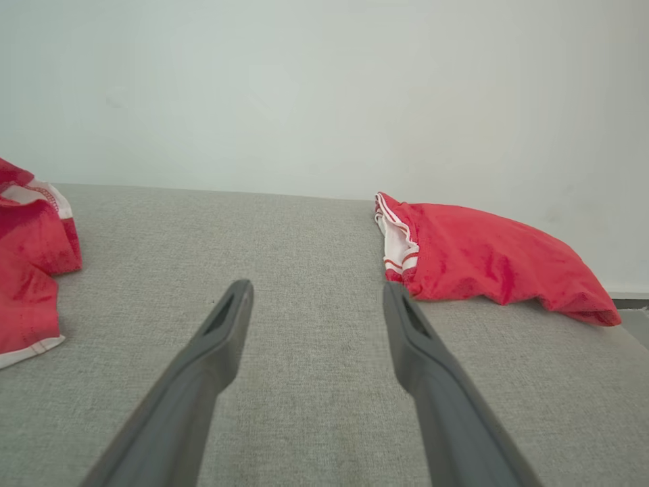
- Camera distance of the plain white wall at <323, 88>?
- 22.1 inches
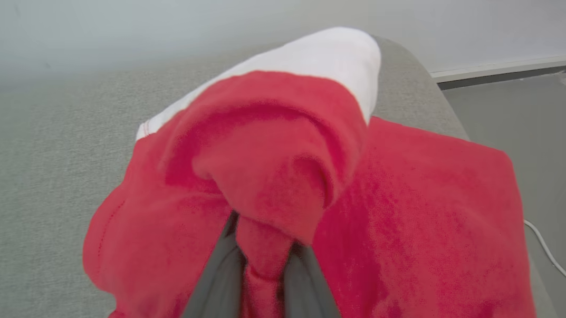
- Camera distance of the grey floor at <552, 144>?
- 27.0 inches
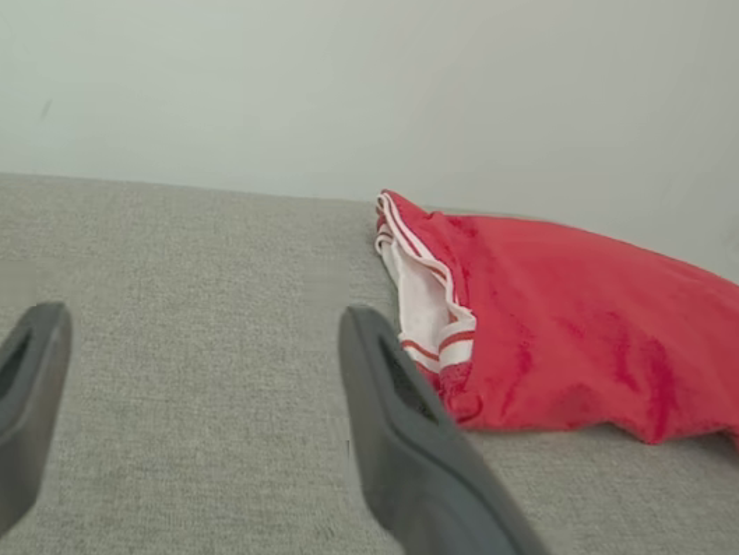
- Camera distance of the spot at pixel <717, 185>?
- 29.9 inches
